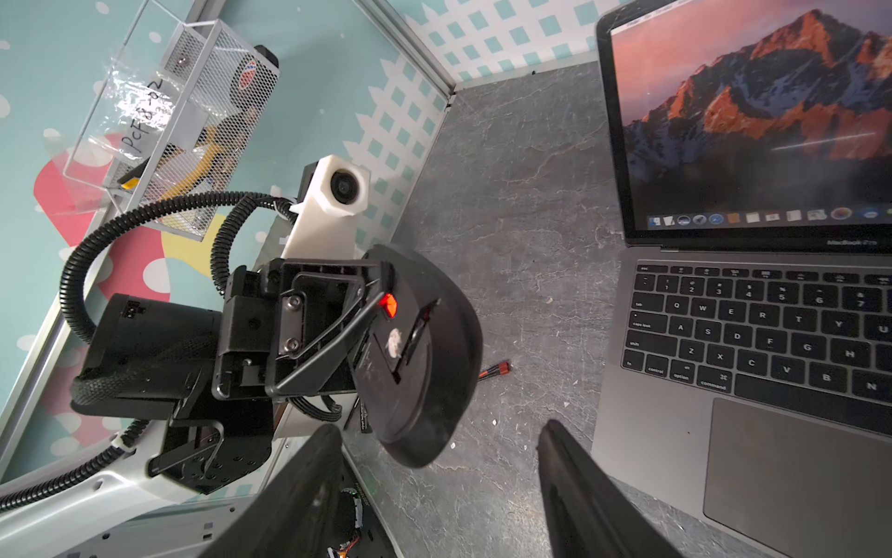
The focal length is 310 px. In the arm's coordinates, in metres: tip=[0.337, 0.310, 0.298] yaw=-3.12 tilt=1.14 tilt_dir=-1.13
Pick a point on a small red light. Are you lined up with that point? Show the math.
Small red light: at (389, 305)
Spot straight below the gripper: (455, 449)
Error right in the image ≈ -0.022 m
Error up in the image ≈ 0.047 m
Image right, in the arm's axes = (cos(yaw), sin(yaw)) = (cos(-3.12), sin(-3.12)) = (-1.000, -0.022)
Image up, in the arm's axes = (-sin(yaw), cos(yaw)) = (0.022, -1.000)
Move = error right * image right + error up * image up = -0.022 * (-1.000, -0.022) + 0.047 * (0.022, -1.000) = (0.023, -0.047) m
New position = tip + move = (0.337, 0.310) + (0.023, -0.047) = (0.360, 0.263) m
Length of the move = sqrt(0.023^2 + (-0.047)^2) = 0.052 m
Lined up (within 0.02 m)? 0.052 >= 0.02, so no
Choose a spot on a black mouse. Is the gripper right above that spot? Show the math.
Black mouse: at (435, 338)
Spot straight below the gripper: (455, 449)
Error right in the image ≈ 0.005 m (as if seen from straight overhead; perspective puts the point's pixel left of the landing spot)
Error up in the image ≈ 0.029 m
Image right, in the arm's axes = (cos(yaw), sin(yaw)) = (cos(-3.12), sin(-3.12)) = (-1.000, -0.022)
Image up, in the arm's axes = (-sin(yaw), cos(yaw)) = (0.022, -1.000)
Move = error right * image right + error up * image up = 0.005 * (-1.000, -0.022) + 0.029 * (0.022, -1.000) = (-0.004, -0.029) m
New position = tip + move = (0.337, 0.310) + (-0.004, -0.029) = (0.333, 0.281) m
Length of the move = sqrt((-0.004)^2 + (-0.029)^2) = 0.029 m
Lined up (within 0.02 m)? 0.029 >= 0.02, so no
